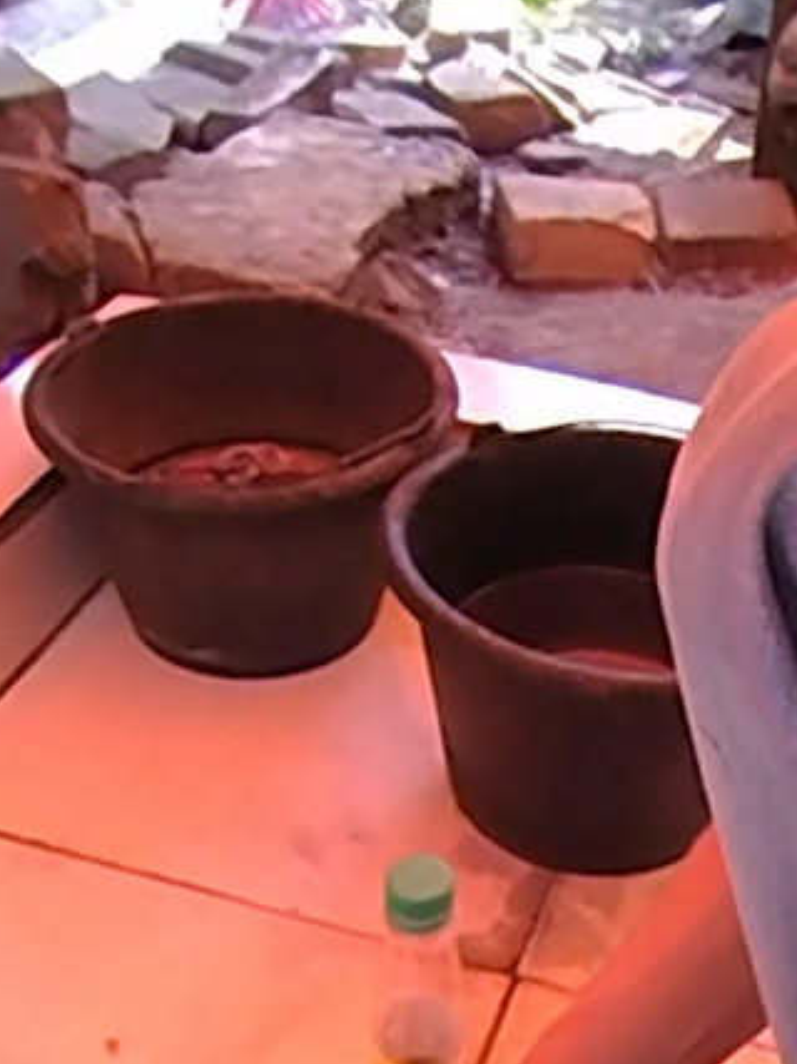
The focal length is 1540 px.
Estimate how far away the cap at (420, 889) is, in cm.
64.0
